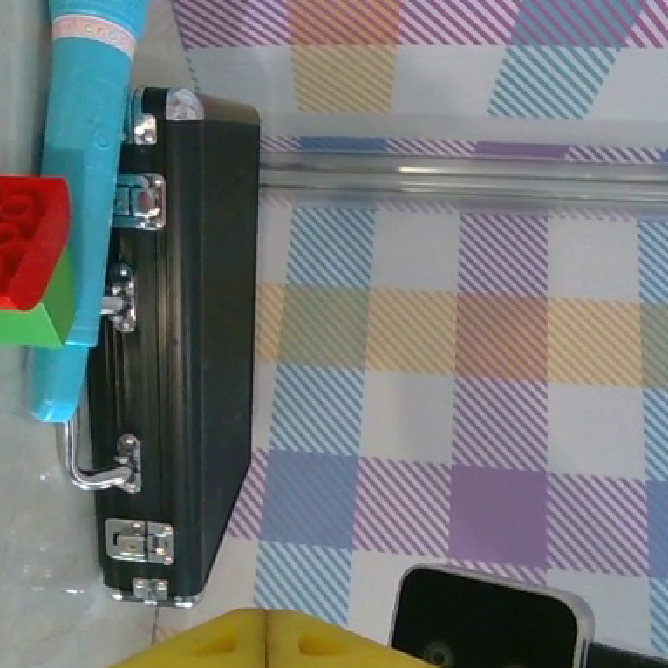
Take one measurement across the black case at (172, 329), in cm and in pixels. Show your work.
Real size ≈ 29.0 cm
Endpoints: (162, 603), (181, 89)
Size in the image = √((181 − 162)² + (603 − 89)²) = 514 px
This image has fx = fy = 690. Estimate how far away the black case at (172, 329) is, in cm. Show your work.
Depth = focal length × real size / size in the image = 690 × 29.0 / 514 = 38.9 cm
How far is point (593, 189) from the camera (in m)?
0.69
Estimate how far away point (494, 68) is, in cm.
57.7
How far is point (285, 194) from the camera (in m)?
0.74
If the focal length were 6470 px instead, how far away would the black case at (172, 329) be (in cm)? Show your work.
Depth = focal length × real size / size in the image = 6470 × 29.0 / 514 = 365.0 cm
